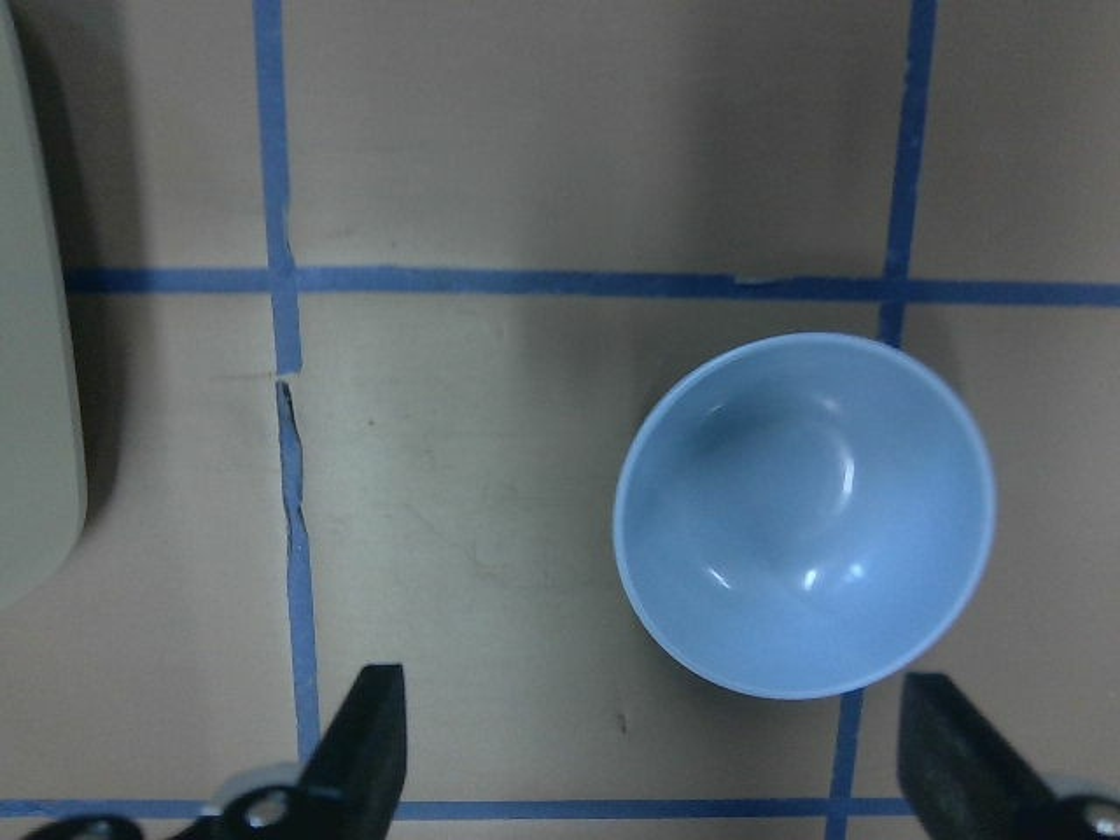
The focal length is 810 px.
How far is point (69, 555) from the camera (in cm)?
30.9
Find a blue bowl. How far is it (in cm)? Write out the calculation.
Position in the image: (807, 497)
Edge pixels: (615, 515), (994, 515)
Apparent size = 994 - 615 = 379 px
Real size ≈ 13.5 cm
Distance = focal length × real size / apparent size = 810 × 13.5 / 379 = 28.9 cm
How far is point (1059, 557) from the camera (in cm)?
32.4
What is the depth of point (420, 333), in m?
0.295
